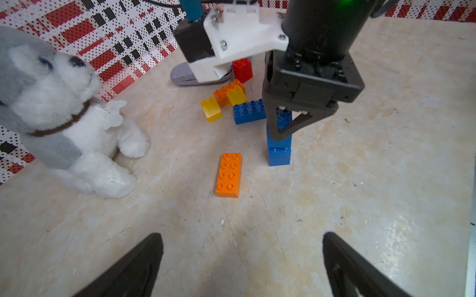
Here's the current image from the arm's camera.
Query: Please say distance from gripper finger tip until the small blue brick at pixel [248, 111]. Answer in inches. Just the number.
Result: 9.8
